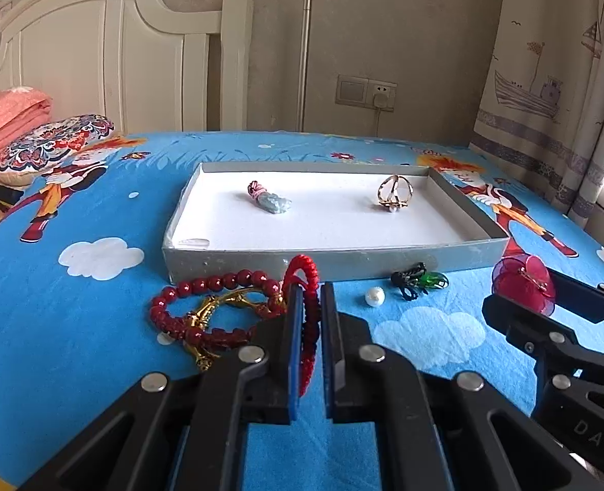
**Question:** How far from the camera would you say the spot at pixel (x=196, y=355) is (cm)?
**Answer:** 16.9 cm.

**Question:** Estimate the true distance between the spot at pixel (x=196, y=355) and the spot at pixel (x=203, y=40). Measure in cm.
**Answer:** 88.4 cm.

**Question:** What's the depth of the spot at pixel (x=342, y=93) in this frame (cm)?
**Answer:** 83.4 cm.

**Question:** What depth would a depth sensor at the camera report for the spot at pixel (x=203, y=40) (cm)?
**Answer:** 73.1 cm.

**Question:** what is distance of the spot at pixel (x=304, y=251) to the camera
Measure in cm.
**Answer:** 21.5 cm.

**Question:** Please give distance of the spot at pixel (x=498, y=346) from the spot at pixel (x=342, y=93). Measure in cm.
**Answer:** 82.7 cm.

